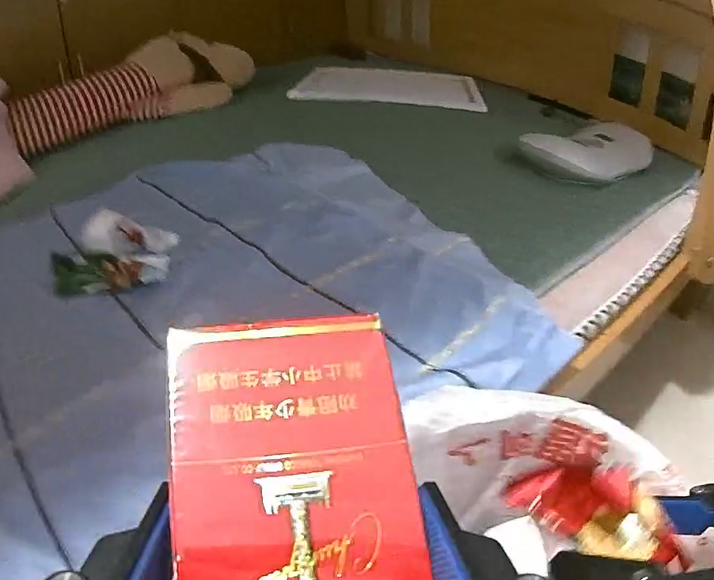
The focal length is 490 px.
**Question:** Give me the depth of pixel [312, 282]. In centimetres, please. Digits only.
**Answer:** 50.8

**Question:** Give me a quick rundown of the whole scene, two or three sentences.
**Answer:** A gripper holds a red cigarette pack, seen upside down, over a bed with a green surface and a blue sheet with dark lines across it. A crumpled wrapper lies on the sheet, with a striped plush-like item, a flat white panel and a rounded white object further back. At the lower right is a white plastic bag with red printing and some shiny red and gold packaging.

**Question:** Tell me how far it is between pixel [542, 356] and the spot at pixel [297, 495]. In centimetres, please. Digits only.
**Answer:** 38.0

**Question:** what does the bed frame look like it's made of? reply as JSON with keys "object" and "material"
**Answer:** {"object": "bed frame", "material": "wood"}

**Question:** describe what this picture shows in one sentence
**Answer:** A wrist-camera view of a gripper holding a red pack with gold trim above a bed partly covered by a blue sheet, with a few items scattered around.

